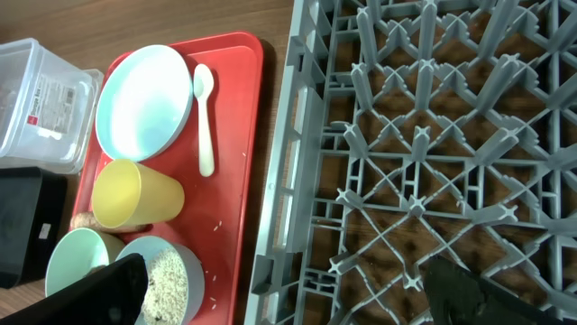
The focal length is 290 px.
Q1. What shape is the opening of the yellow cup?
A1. Round

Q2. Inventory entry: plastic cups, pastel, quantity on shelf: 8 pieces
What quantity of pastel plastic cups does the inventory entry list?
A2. 8 pieces

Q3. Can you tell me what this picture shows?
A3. A tray holding pastel dishes, cups and a spoon sits on a wooden surface beside a grey plastic rack, with clear and black containers at the left.

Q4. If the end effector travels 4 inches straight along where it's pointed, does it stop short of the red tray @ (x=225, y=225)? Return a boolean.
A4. true

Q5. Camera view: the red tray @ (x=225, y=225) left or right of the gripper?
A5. left

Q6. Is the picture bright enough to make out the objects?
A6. Yes, the lighting is good enough to see the objects clearly.

